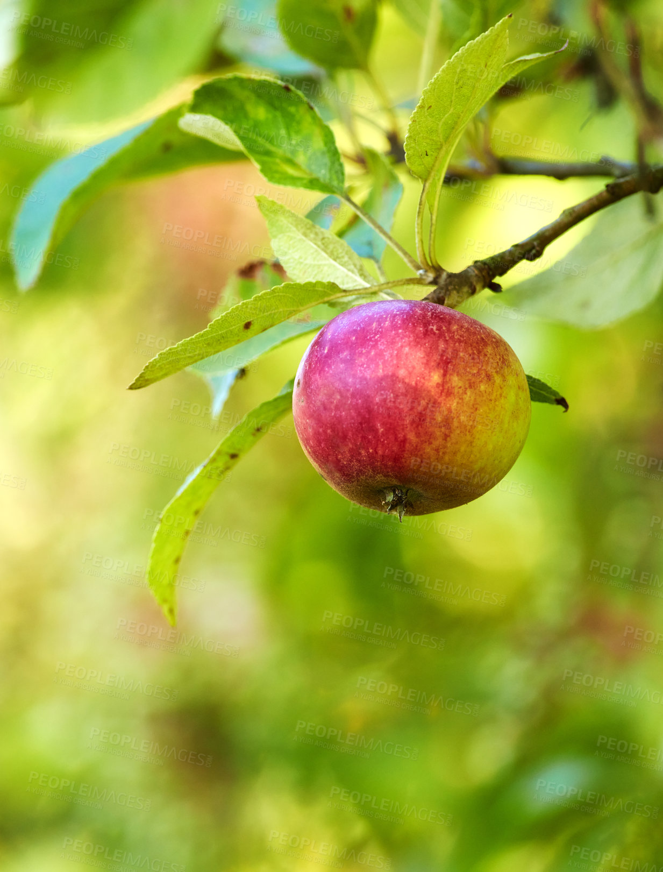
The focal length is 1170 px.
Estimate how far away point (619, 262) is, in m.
0.465
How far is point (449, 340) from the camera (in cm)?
33.1
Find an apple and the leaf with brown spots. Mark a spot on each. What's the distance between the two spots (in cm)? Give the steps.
Apple: pixel (410, 406), depth ≈ 32.5 cm
Leaf with brown spots: pixel (201, 494), depth ≈ 38.4 cm
Gap in the image plane ≈ 7.0 cm
Depth gap = 38.4 - 32.5 = 5.9 cm
Straight-line distance = √(gap in the image plane² + depth gap²) = √(7.0² + 5.9²) = 9.2 cm
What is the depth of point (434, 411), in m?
0.326
